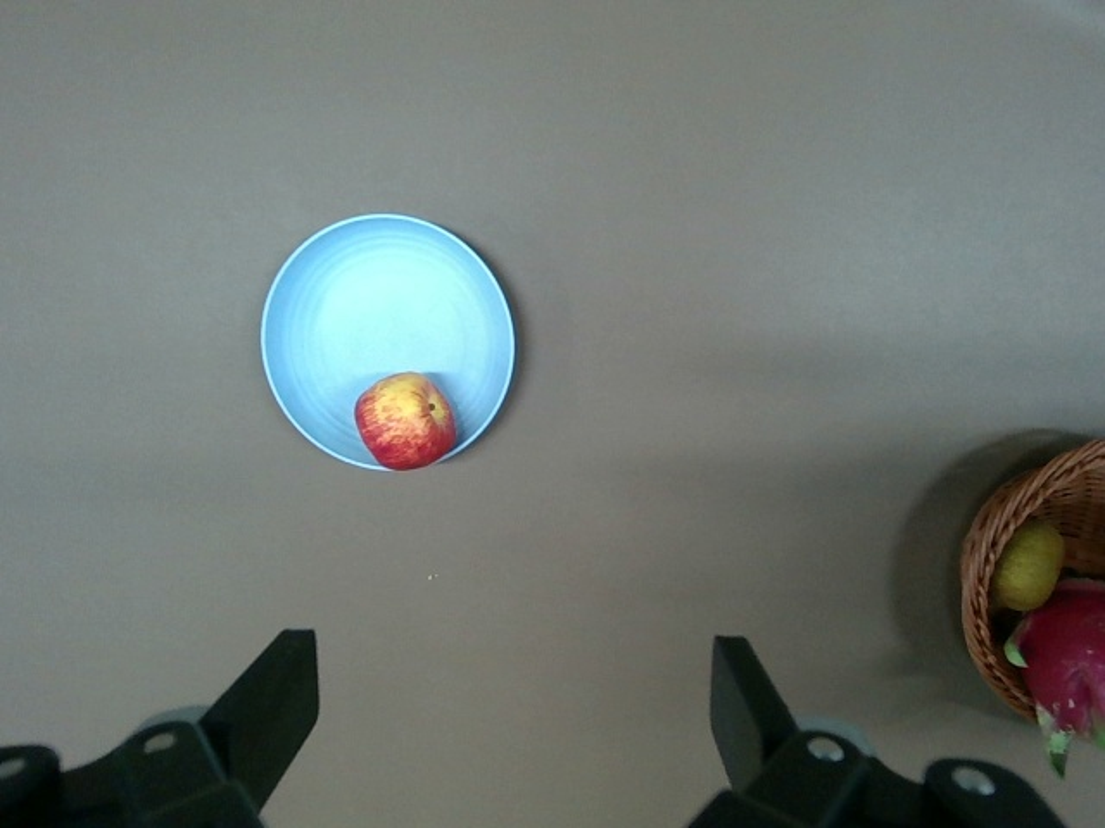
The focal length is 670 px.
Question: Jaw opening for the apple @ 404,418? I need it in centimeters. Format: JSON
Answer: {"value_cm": 6.6}

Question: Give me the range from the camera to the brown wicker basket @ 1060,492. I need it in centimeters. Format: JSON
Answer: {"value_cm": 53.6}

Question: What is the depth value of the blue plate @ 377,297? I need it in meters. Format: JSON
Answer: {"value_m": 0.533}

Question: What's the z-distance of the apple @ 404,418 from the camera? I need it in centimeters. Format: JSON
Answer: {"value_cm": 48.3}

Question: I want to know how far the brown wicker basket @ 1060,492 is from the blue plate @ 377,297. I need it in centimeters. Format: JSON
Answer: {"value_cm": 57.2}

